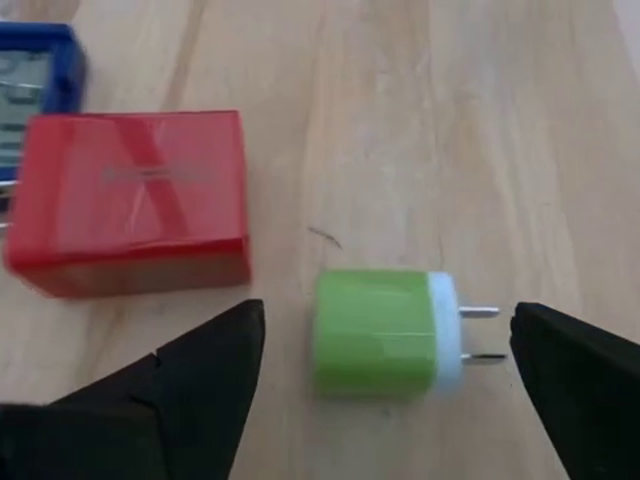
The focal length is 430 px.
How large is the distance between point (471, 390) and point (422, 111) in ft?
0.331

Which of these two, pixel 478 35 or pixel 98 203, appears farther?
pixel 478 35

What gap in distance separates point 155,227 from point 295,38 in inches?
4.20

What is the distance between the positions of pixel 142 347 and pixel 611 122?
0.619ft

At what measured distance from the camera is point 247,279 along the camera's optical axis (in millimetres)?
126

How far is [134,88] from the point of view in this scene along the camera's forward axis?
0.157 meters

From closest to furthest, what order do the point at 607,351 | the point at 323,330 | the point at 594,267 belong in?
1. the point at 607,351
2. the point at 323,330
3. the point at 594,267

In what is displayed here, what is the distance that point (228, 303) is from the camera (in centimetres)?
12.6

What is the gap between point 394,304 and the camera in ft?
0.351

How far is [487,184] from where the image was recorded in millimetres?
150

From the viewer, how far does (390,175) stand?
0.149m

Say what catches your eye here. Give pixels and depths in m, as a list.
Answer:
- red plug (128, 200): 0.110 m
- small green plug (380, 331): 0.104 m

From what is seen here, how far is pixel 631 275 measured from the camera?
0.139m

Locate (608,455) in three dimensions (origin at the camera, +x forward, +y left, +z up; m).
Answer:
(0.069, -0.048, -0.036)

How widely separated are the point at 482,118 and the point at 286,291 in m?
0.101

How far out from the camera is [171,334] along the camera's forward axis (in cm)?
12.2

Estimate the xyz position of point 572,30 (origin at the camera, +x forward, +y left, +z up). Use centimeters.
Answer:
(18.9, -11.5, 9.5)

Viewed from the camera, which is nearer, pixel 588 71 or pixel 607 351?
pixel 607 351
